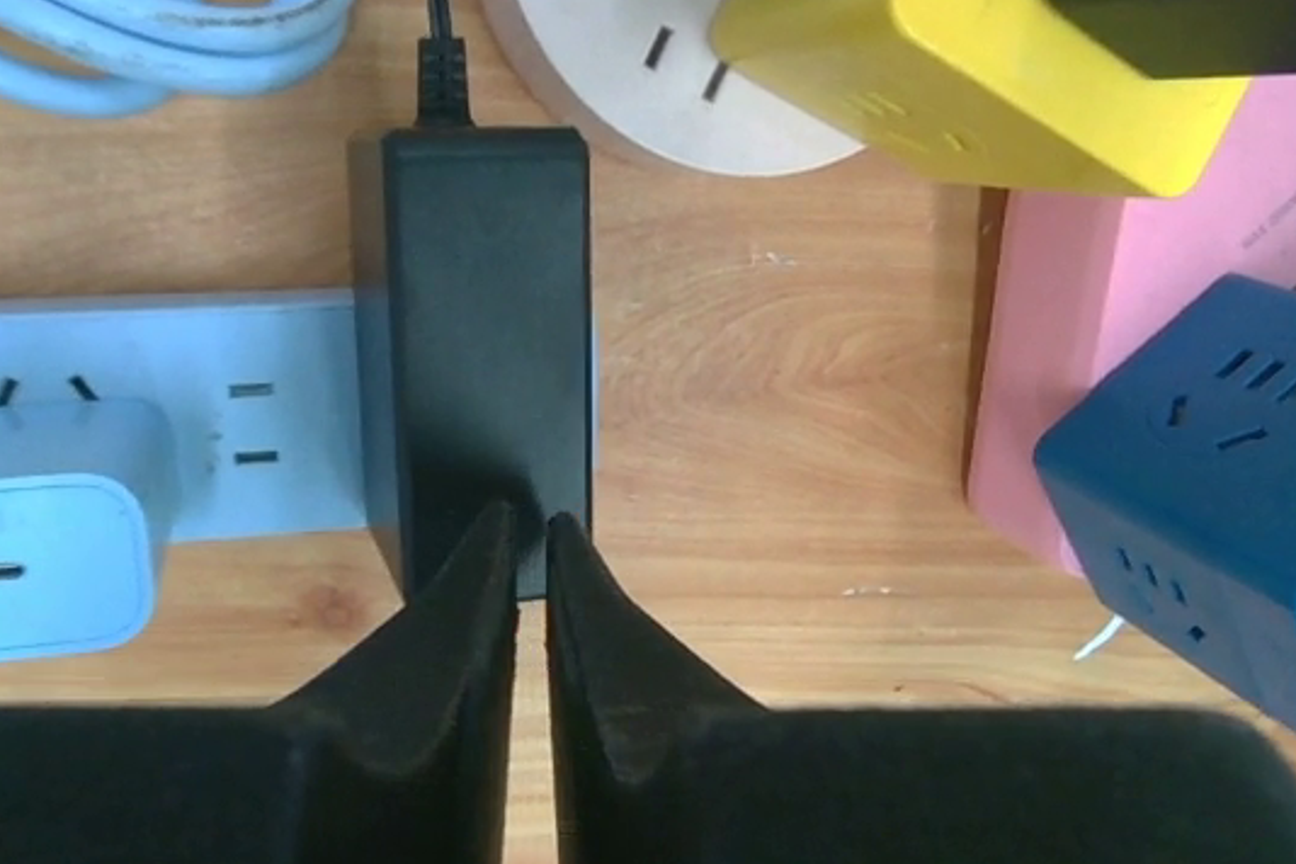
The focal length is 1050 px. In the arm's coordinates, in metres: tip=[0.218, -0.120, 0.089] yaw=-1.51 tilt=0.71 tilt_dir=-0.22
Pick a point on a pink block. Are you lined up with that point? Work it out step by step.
Pink block: at (1107, 263)
Where the gripper would land if it went straight down: (519, 522)
Offset right in the picture ≈ 0.125 m
Offset up in the picture ≈ 0.035 m
Picture right, in the arm's axes = (cos(yaw), sin(yaw)) = (cos(-1.51), sin(-1.51)) = (0.061, -0.998)
Picture up, in the arm's axes = (-sin(yaw), cos(yaw)) = (0.998, 0.061)
Move = offset right × picture right + offset up × picture up = 0.125 × (0.061, -0.998) + 0.035 × (0.998, 0.061) = (0.043, -0.123) m
Target = tip + move = (0.218, -0.120) + (0.043, -0.123) = (0.261, -0.243) m
Length of the move = √(0.043² + (-0.123)²) = 0.130 m
Lined up (within 0.02 m)? 0.130 ≥ 0.02, so no
